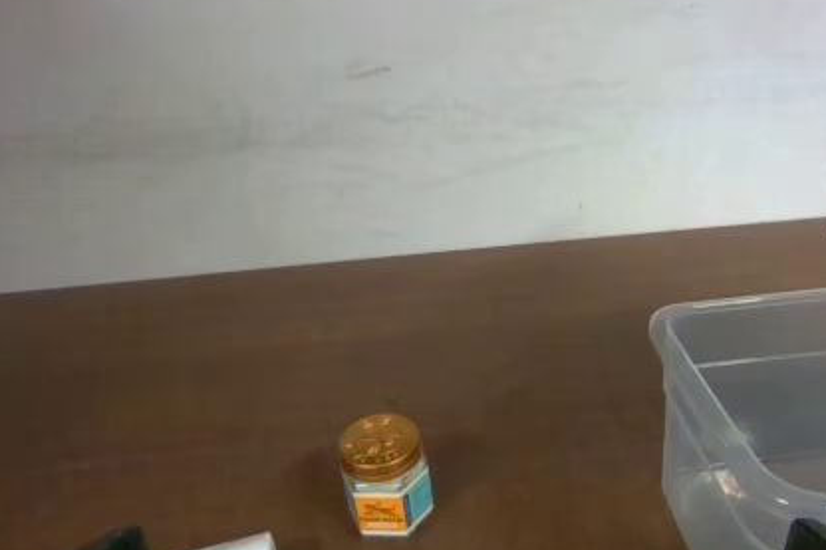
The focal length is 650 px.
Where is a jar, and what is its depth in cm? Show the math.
Pixel: (380, 443)
Opposite edges: (373, 415), (399, 536)
Size in the image = √((399 - 373)² + (536 - 415)²) = 124 px
Physical size ≈ 5.9 cm
Depth = focal length · physical size / size in the image = 650 · 5.9 / 124 = 30.9 cm
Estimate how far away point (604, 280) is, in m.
0.542
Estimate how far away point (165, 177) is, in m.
0.574
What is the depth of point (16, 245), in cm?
59.3
